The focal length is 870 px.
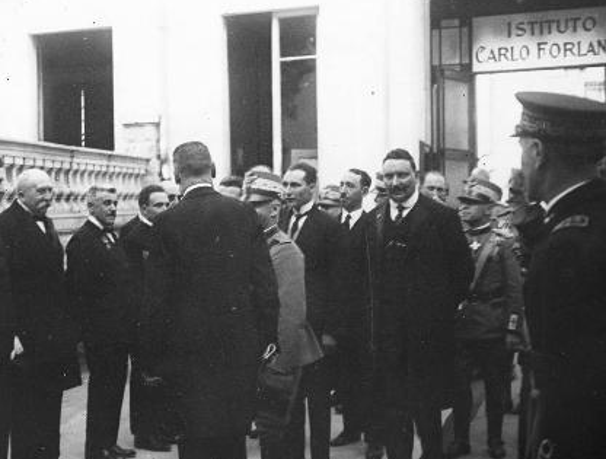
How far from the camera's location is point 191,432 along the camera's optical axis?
334 cm

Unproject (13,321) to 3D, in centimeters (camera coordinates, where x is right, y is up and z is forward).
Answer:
(-127, -40, 375)

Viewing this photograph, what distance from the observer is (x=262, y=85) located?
182 inches

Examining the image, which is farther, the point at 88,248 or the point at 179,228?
the point at 88,248

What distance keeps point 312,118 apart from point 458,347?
4.43 ft

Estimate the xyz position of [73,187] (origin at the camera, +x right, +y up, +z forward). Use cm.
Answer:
(-127, 23, 477)

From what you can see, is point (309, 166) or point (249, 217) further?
point (309, 166)

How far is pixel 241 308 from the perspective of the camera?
3423mm

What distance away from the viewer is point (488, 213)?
423 centimetres

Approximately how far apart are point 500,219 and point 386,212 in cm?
56

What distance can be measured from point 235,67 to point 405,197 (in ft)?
4.05

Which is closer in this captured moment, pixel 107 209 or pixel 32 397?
pixel 32 397

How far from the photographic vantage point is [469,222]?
4.29 m

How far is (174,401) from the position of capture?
3388 mm

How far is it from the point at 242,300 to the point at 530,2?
1.70 metres

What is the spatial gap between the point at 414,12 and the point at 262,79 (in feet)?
2.96

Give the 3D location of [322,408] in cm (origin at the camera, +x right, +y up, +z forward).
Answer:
(10, -95, 455)

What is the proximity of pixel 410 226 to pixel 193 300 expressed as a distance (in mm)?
1235

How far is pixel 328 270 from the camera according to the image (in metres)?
4.60

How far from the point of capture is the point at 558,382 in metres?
2.85

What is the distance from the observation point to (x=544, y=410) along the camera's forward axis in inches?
114
